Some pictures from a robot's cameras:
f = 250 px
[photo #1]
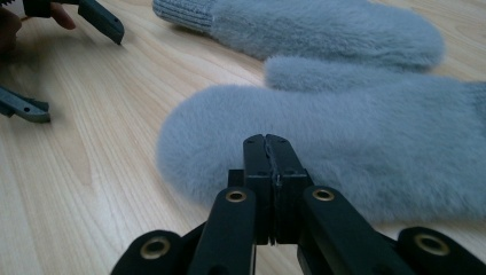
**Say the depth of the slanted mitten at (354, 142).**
~13.6 centimeters

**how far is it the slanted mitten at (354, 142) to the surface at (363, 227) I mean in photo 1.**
~8.8 centimeters

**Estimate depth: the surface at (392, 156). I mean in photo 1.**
~12.7 centimeters

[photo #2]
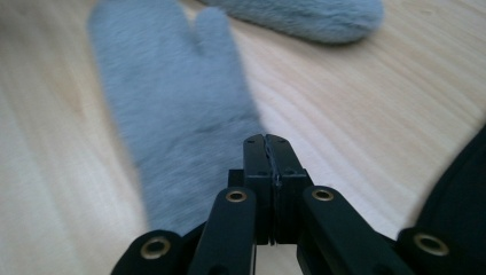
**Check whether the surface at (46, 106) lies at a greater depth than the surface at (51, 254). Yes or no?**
yes

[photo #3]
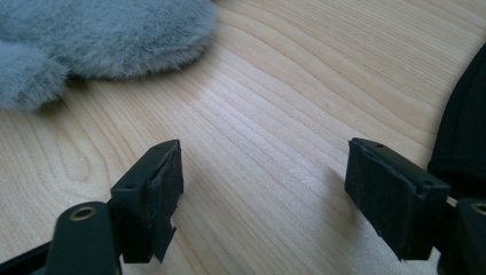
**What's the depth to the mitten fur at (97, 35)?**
~11.7 centimeters

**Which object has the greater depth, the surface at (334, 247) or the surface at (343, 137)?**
the surface at (343, 137)

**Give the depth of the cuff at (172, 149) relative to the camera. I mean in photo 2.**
~16.3 centimeters

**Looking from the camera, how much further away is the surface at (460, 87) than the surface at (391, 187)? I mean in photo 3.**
~5.9 centimeters

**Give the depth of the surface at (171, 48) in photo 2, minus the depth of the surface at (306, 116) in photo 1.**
4.3 centimeters

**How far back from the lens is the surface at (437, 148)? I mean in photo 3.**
~10.9 centimeters

